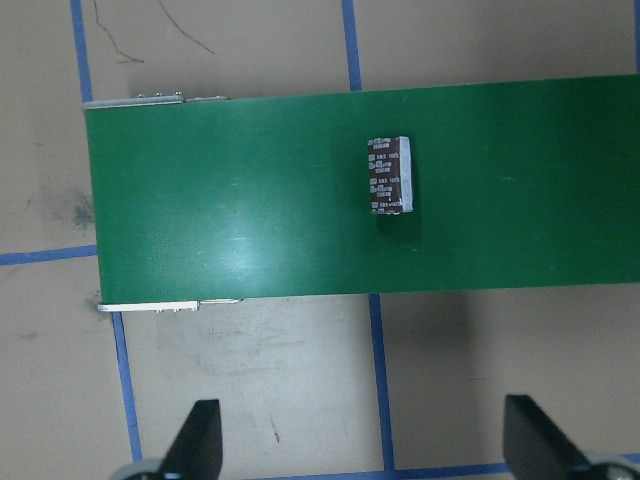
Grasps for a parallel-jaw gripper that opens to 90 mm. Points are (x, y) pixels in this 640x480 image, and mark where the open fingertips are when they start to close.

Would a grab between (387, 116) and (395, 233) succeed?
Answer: Yes

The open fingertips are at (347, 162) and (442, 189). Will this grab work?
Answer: No

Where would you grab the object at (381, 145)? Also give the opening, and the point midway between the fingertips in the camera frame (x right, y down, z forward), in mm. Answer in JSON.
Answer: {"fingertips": [[389, 224], [401, 126]], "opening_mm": 72, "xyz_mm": [52, -47, 339]}

